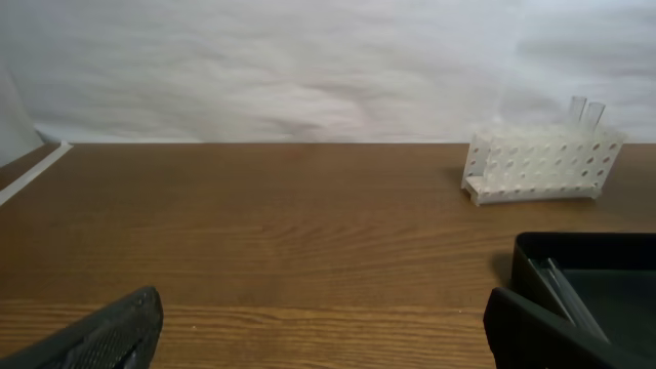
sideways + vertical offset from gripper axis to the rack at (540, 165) right 26.2 cm, then down 9.4 cm
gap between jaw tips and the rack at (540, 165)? roughly 43.9 cm
